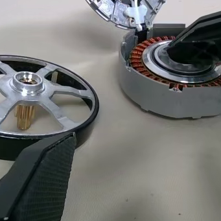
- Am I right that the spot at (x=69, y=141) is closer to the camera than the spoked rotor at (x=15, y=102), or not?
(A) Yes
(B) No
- A
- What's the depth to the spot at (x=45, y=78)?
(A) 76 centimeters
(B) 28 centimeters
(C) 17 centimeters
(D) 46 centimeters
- C
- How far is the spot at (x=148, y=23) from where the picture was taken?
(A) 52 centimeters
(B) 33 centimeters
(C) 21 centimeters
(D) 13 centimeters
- C
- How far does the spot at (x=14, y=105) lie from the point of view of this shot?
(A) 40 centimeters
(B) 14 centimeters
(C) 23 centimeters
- B
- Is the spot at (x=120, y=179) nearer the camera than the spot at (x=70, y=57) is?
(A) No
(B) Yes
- B
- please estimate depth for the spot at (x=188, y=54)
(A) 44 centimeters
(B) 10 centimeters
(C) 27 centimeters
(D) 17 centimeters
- D
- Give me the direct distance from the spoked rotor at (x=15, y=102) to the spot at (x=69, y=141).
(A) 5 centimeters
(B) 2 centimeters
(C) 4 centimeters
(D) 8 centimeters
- A
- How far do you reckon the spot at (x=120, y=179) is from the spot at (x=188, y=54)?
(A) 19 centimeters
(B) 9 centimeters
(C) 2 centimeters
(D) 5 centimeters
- B
